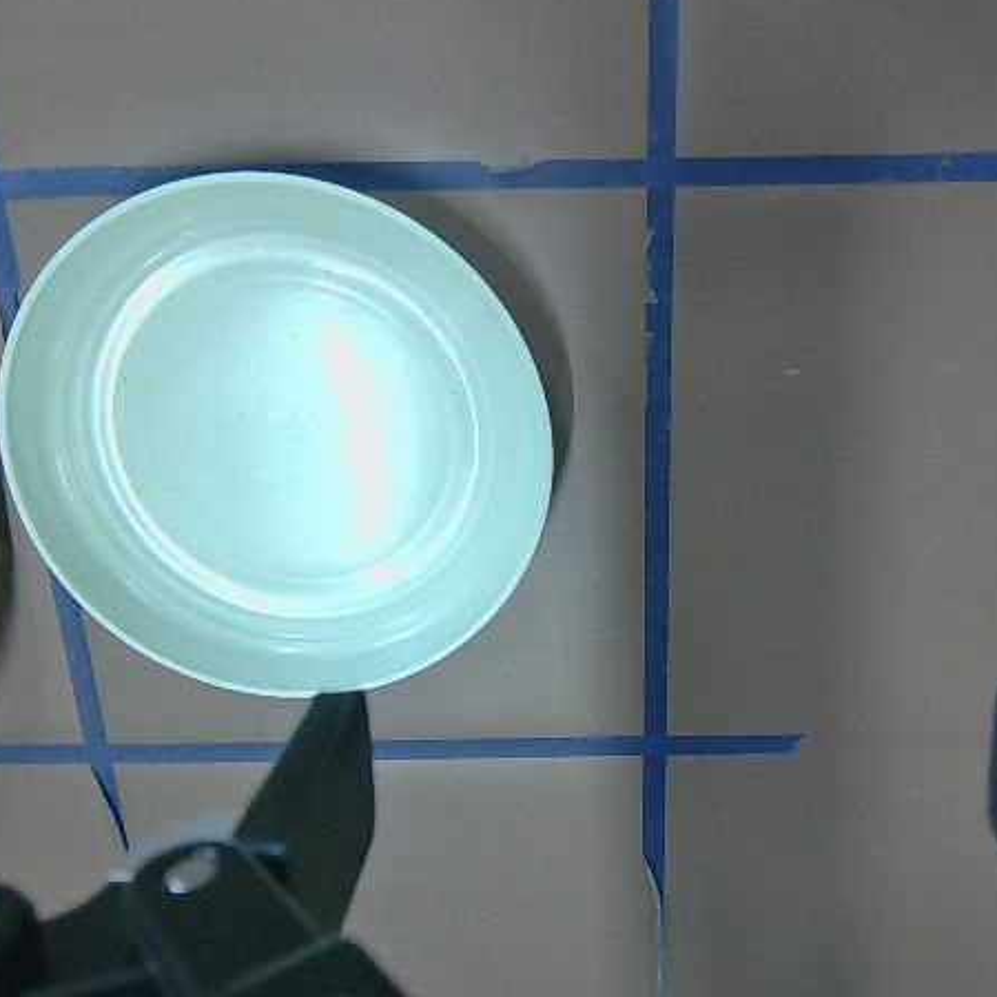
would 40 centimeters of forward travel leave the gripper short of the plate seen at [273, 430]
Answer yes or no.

no

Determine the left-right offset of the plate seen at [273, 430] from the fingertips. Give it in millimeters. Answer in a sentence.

The left-right offset of the plate seen at [273, 430] with respect to the end effector is 140 millimeters left.

